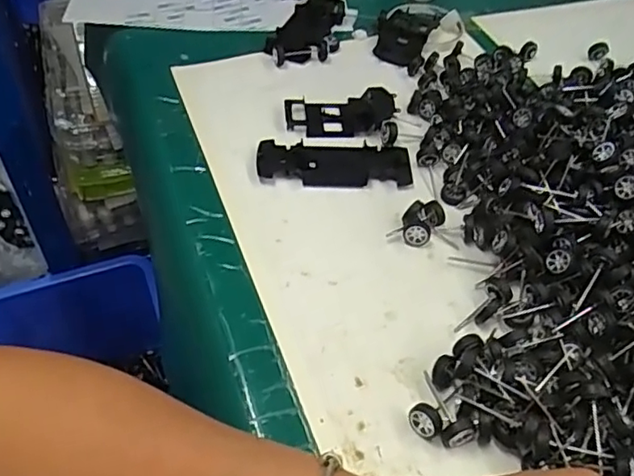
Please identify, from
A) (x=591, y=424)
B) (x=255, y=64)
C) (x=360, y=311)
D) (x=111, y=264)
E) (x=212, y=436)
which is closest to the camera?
(x=212, y=436)

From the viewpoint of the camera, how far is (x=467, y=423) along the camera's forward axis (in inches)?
13.60

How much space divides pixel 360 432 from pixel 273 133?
0.263m

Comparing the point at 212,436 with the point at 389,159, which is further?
the point at 389,159

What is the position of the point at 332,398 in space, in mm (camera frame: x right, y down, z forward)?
(9, 97, 363)

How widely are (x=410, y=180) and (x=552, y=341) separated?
173 mm

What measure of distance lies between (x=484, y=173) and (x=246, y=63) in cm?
25.8

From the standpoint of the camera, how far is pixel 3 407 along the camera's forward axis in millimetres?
265

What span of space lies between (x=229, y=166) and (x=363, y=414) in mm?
229

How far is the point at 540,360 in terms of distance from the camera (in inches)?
14.73

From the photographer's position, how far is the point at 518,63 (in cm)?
60.0

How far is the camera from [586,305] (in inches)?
15.32

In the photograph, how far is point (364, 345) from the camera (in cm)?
39.0

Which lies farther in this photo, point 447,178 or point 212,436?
point 447,178

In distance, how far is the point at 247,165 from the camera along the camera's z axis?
48.6 cm

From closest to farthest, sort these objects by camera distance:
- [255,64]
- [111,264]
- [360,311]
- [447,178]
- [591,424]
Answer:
[591,424], [360,311], [447,178], [255,64], [111,264]

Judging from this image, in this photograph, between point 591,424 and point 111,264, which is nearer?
point 591,424

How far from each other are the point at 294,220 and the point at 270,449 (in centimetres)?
23.4

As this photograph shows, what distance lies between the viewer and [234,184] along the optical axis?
1.570ft

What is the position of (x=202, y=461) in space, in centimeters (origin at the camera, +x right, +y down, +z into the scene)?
(-4.7, 9.2, 24.7)

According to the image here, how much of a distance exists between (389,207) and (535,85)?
0.219 metres

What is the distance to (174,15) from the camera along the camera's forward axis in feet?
2.086

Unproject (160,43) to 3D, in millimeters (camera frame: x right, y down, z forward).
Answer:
(-158, -195, 606)
